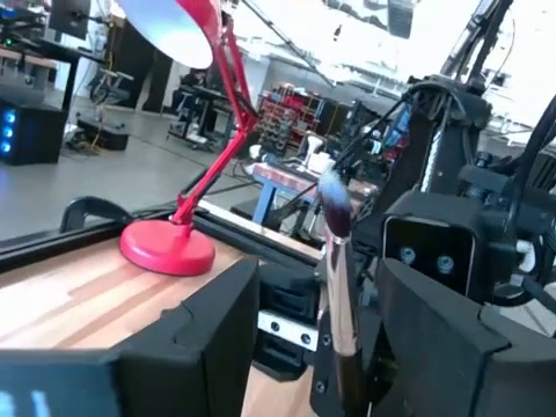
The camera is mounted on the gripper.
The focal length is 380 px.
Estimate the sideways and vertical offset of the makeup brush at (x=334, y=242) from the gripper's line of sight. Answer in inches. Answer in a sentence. For the TCP to aim directly at the makeup brush, the required in-plane correction is 0.0 inches to the right and 0.6 inches up.
